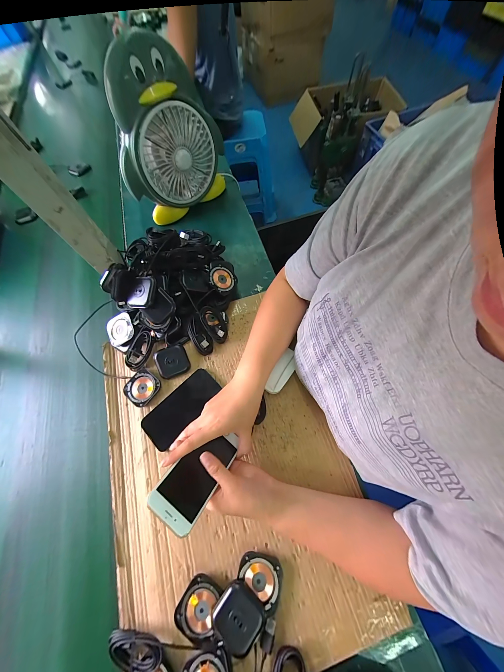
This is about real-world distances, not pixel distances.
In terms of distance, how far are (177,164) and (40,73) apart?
1.669 metres

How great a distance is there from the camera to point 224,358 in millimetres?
445

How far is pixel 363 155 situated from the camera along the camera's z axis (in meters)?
1.597

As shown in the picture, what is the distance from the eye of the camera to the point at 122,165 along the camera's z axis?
0.505 metres

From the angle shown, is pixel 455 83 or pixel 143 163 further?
pixel 455 83

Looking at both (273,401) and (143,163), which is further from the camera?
(143,163)

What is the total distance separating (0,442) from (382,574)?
2.150ft

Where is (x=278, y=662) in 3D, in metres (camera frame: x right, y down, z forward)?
(0.033, 0.406, 0.277)

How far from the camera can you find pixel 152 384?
1.383 feet

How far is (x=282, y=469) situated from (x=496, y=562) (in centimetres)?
23.7

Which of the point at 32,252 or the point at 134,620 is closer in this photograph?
the point at 134,620

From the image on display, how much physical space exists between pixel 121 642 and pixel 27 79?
2280mm

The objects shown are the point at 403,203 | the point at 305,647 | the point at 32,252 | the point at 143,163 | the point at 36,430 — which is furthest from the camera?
the point at 32,252

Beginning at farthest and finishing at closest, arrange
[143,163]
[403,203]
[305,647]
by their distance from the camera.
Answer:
[143,163] → [305,647] → [403,203]

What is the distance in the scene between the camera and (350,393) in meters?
0.279

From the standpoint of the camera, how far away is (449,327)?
0.610ft

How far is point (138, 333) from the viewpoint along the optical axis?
1.435 feet

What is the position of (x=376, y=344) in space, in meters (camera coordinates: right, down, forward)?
(0.141, 0.010, 0.251)

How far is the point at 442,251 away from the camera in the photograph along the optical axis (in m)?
0.188

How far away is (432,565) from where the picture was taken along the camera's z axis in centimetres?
24.1

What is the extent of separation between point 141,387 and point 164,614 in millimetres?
318

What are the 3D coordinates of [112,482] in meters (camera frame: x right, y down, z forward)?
(-0.237, 0.249, 0.378)

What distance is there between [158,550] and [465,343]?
464 mm
